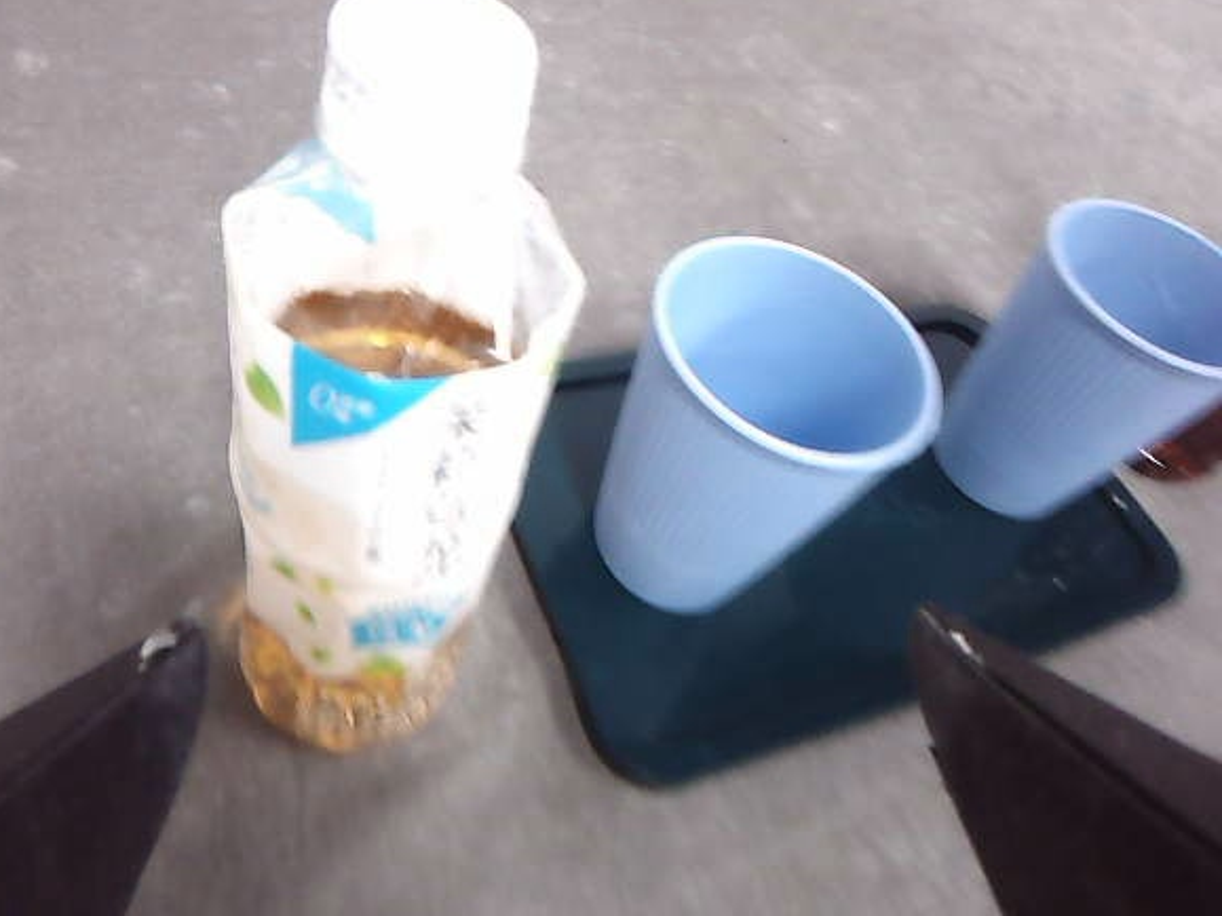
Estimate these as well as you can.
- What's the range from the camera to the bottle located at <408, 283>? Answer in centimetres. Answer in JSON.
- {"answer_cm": 15.8}
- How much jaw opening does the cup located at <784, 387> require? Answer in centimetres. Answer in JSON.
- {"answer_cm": 11.4}
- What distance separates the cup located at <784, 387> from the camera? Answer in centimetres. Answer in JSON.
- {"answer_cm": 31.6}
